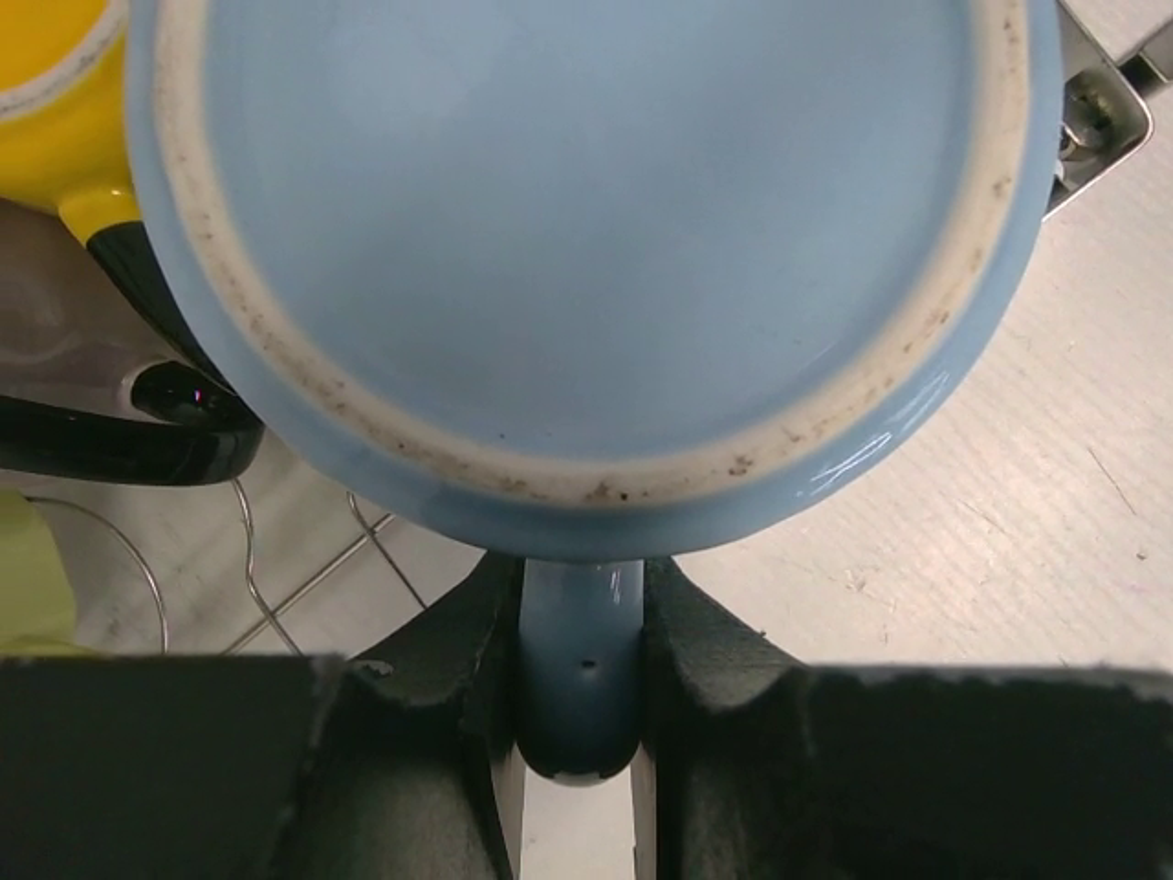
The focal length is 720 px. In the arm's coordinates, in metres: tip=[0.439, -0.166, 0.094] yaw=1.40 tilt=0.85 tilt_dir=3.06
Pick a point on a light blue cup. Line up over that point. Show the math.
Light blue cup: at (600, 279)
Spot straight below the gripper: (587, 534)
Gap right in the image ≈ 0.010 m
Gap up in the image ≈ 0.037 m
Image right, in the arm's axes = (cos(yaw), sin(yaw)) = (cos(1.40), sin(1.40)) = (0.170, 0.985)
Image up, in the arm's axes = (-sin(yaw), cos(yaw)) = (-0.985, 0.170)
Move = gap right × image right + gap up × image up = 0.010 × (0.170, 0.985) + 0.037 × (-0.985, 0.170) = (-0.035, 0.016) m
Goal = tip + move = (0.439, -0.166) + (-0.035, 0.016) = (0.404, -0.150) m
Distance to move = √((-0.035)² + 0.016²) = 0.038 m
Lined up before moving (within 0.02 m)? 0.038 ≥ 0.02, so no
